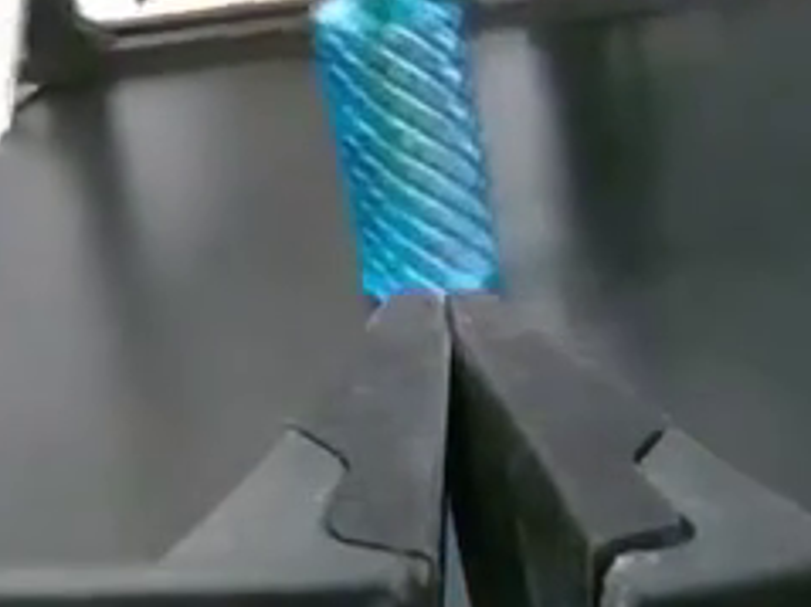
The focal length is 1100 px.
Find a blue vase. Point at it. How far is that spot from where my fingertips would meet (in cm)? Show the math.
Where the fingertips would meet: at (462, 332), depth ≈ 10.9 cm
Blue vase: at (391, 49), depth ≈ 37.7 cm
Ahead = object depth - fingertip depth = 37.7 - 10.9 = 26.8 cm
Right of the fingertips ≈ 0.2 cm
Down from the fingertips ≈ -5.2 cm
Distance = √(ahead² + right² + down²) = √(26.8² + 0.2² + (-5.2)²) = 27.3 cm
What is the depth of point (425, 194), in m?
0.399
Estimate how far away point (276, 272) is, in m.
0.468
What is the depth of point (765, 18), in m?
0.642
